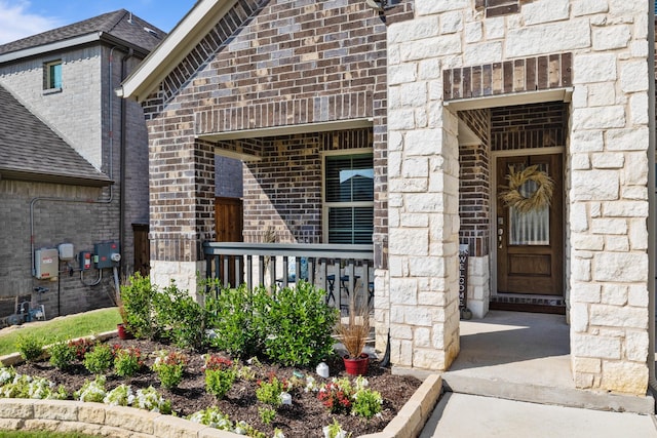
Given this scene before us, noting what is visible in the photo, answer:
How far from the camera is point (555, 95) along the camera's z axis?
3711 mm

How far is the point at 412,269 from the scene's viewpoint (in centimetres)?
398

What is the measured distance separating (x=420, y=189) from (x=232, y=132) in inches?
98.4

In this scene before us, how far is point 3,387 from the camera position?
3688mm

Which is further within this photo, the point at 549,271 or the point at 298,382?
the point at 549,271

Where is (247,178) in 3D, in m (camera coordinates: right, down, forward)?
(-1.34, -0.67, 7.60)

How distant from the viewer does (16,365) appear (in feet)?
14.5

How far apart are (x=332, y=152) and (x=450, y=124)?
3165mm

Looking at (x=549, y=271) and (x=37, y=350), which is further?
(x=549, y=271)

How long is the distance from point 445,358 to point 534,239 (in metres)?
3.45

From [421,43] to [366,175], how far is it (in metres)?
3.16

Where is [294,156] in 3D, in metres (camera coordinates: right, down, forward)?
(-0.55, -1.00, 7.28)

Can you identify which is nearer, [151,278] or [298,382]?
[298,382]

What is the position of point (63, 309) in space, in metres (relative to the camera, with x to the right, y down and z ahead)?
(-5.58, 1.90, 9.60)

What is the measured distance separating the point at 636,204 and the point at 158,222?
5003 millimetres

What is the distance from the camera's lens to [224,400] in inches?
136

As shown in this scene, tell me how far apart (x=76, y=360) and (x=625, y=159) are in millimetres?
5031

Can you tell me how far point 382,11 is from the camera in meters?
4.46

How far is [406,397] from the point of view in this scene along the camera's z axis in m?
3.47

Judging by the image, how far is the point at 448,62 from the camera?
3.84 meters

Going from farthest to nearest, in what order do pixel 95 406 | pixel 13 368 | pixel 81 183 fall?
pixel 81 183 > pixel 13 368 > pixel 95 406

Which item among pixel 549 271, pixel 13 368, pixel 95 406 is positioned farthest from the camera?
pixel 549 271

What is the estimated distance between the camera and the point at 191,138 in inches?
218
